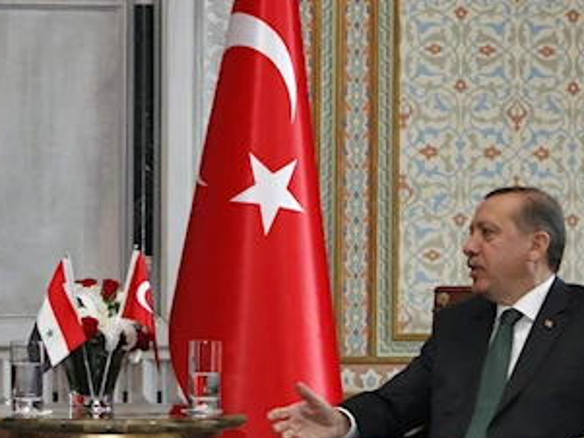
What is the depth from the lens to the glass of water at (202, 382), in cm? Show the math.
Edges: (205, 339), (204, 417)
Actual size across the line of sight ≈ 18.7 cm
Size in pixels = √((205 - 204)² + (417 - 339)²) = 78 px
Focal length ≈ 1490 px
Distance = focal length · actual size / size in pixels = 1490 · 18.7 / 78 = 357.2 cm
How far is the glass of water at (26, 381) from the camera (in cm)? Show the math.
Edges: (25, 341), (28, 412)
Actual size across the line of sight ≈ 17.1 cm
Size in pixels = √((28 - 25)² + (412 - 341)²) = 71 px
Distance = focal length · actual size / size in pixels = 1490 · 17.1 / 71 = 358.9 cm
